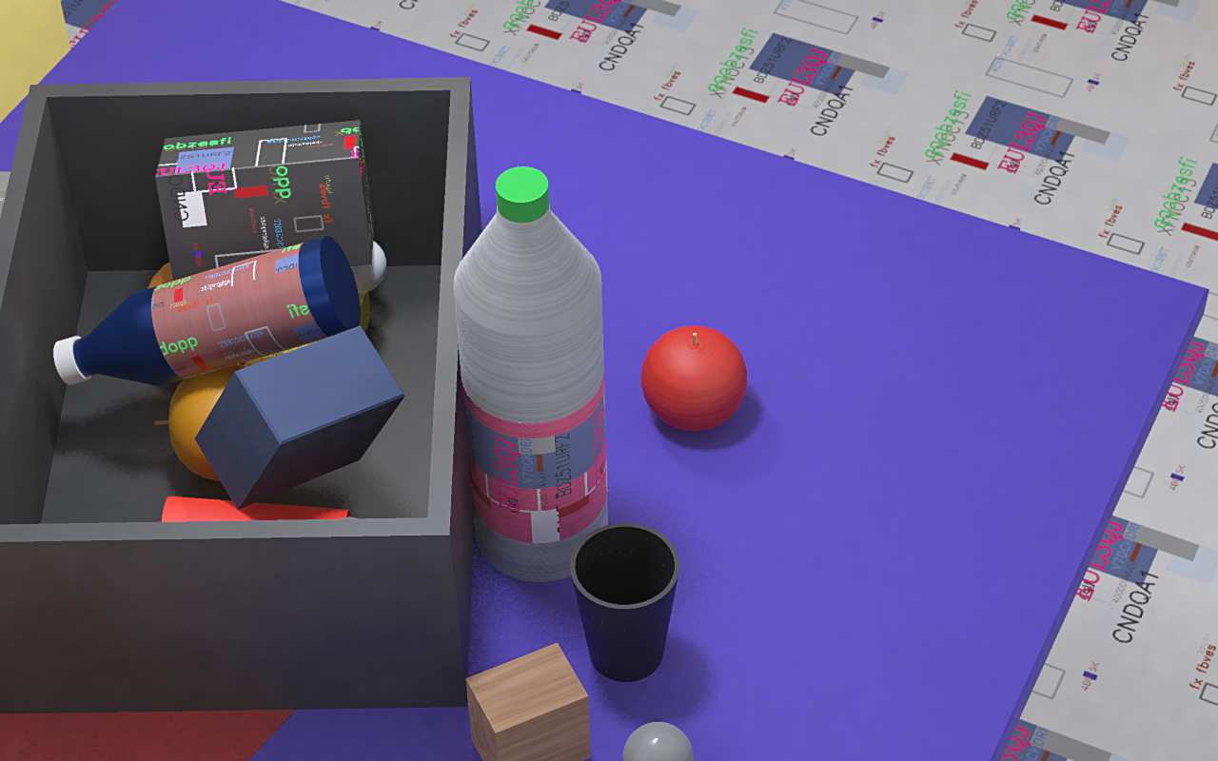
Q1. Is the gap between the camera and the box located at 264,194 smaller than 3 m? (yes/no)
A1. Yes

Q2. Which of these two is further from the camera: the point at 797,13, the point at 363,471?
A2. The point at 797,13

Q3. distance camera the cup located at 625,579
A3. About 1.58 m

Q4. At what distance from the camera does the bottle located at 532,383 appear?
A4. About 1.50 m

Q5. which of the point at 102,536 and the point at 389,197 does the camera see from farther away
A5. The point at 389,197

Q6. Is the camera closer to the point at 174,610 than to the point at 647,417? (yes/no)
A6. Yes

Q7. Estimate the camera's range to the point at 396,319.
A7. About 1.79 m

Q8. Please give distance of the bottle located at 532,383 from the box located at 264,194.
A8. About 0.28 m

